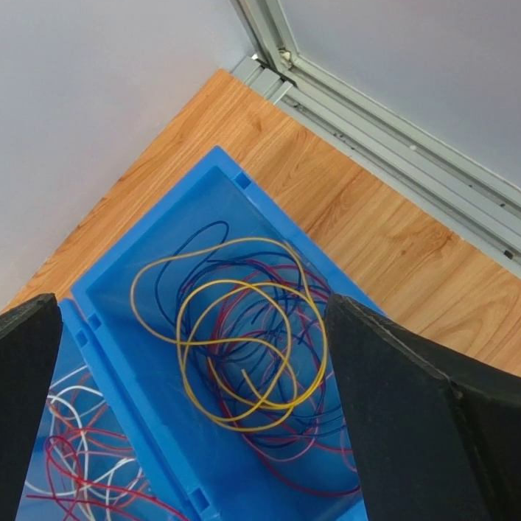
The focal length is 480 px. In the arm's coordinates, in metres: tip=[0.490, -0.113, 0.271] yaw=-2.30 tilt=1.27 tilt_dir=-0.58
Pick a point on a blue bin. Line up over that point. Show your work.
Blue bin: pixel (210, 475)
Spot straight below the gripper: (339, 379)
Error right in the picture ≈ -0.066 m
Error up in the picture ≈ -0.061 m
Picture right, in the arm's axes = (cos(yaw), sin(yaw)) = (cos(-2.30), sin(-2.30)) = (-0.666, -0.746)
Picture up, in the arm's axes = (-sin(yaw), cos(yaw)) = (0.746, -0.666)
Move = error right × picture right + error up × picture up = -0.066 × (-0.666, -0.746) + (-0.061) × (0.746, -0.666) = (-0.002, 0.090) m
Goal = tip + move = (0.490, -0.113) + (-0.002, 0.090) = (0.488, -0.023) m
Distance to move = √((-0.002)² + 0.090²) = 0.090 m
Lined up before the move (within 0.02 m)? 0.090 ≥ 0.02, so no
